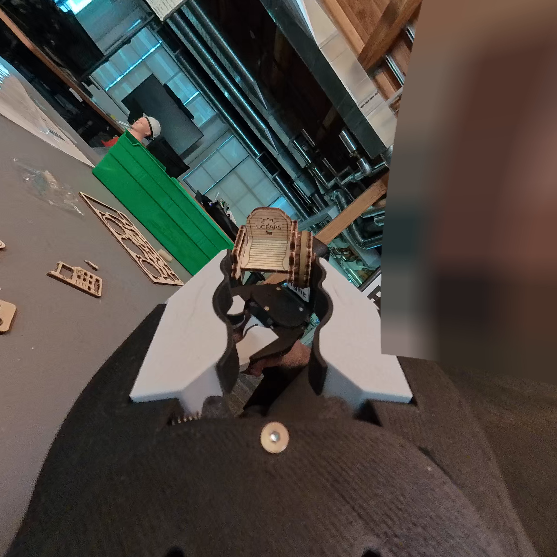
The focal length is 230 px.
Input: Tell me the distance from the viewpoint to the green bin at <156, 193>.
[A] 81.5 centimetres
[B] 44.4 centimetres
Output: B
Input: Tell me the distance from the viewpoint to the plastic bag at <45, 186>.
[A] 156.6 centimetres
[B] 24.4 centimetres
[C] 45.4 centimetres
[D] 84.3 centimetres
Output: B
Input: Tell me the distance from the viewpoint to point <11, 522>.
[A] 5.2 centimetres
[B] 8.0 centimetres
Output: B
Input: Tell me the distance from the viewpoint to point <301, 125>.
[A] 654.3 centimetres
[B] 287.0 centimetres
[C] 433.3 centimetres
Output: C
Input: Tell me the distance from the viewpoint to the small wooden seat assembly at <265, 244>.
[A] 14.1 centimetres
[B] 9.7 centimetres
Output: A
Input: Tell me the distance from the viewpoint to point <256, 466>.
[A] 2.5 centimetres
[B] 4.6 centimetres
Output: B
